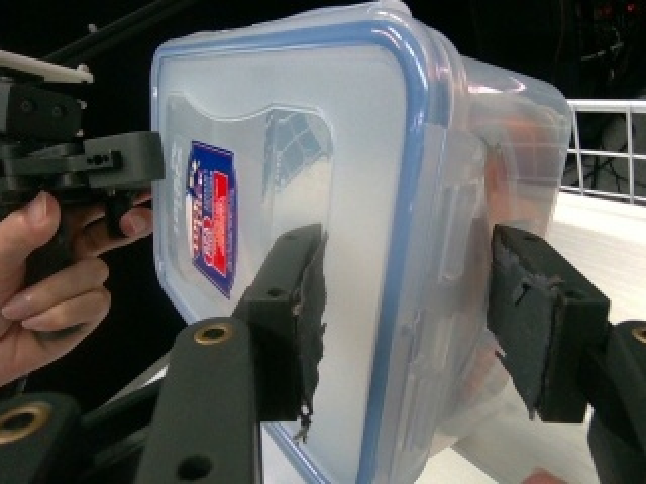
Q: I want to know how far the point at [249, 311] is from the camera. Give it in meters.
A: 0.076m
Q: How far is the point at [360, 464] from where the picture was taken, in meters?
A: 0.107m
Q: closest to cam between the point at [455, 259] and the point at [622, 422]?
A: The point at [622, 422]
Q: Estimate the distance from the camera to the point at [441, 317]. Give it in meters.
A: 0.098m
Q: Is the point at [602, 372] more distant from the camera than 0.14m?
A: No
